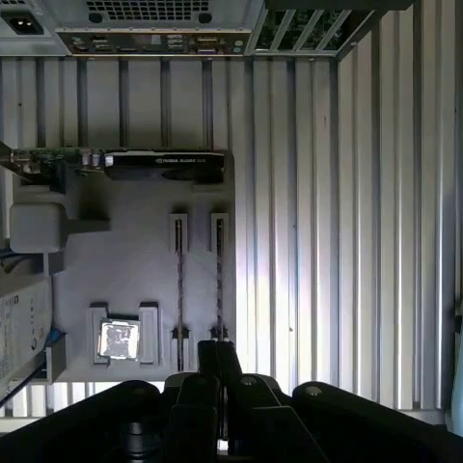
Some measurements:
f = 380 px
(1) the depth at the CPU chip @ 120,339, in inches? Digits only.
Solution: 13.6
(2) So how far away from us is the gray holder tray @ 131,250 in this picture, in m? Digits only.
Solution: 0.353
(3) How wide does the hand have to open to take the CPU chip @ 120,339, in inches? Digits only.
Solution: 1.5
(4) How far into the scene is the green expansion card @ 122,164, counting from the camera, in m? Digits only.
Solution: 0.276
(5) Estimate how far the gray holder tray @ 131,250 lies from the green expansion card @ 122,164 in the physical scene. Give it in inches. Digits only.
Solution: 4.0
